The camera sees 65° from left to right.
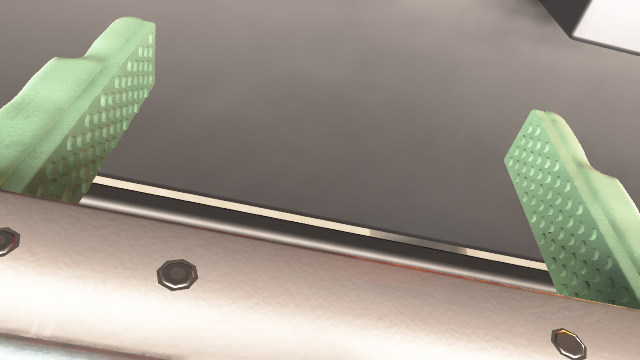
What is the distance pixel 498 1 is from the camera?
346mm

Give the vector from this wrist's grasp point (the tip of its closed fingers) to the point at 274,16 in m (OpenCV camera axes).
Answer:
(-0.040, -0.092, 0.210)

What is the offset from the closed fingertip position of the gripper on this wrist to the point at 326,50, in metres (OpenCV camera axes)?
(-0.002, -0.071, 0.224)

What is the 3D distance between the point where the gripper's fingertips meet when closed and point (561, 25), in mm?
215

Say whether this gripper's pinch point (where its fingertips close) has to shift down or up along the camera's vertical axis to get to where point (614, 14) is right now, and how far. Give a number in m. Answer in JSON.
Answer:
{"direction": "up", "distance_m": 0.067}

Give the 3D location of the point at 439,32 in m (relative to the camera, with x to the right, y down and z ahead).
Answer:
(0.086, -0.106, 0.362)

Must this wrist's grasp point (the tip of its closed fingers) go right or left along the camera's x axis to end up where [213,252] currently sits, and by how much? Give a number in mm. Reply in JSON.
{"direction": "left", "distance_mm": 20}

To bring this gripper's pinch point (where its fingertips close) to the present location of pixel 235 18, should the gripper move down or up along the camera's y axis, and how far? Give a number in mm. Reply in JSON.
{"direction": "up", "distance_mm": 91}

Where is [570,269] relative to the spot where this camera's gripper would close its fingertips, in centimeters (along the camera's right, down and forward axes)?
(5.1, 4.6, -3.4)

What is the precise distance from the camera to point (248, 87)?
39.8 cm

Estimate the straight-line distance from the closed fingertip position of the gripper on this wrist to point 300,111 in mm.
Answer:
261

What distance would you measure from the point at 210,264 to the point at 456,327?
0.032m

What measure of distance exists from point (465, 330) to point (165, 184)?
0.434m

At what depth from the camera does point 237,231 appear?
461 mm

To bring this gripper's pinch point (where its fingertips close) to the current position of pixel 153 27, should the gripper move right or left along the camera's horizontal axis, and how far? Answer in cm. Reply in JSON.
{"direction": "left", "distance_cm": 5.2}

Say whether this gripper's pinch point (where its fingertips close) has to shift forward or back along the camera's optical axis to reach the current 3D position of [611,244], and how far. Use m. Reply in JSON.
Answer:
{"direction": "back", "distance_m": 0.044}

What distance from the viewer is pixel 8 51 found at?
15.27 inches

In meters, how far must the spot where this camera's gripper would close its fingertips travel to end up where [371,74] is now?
0.244

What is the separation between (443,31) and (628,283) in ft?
0.964

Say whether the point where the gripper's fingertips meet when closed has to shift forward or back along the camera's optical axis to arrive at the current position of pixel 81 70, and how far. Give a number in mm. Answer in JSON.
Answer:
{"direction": "back", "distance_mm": 40}
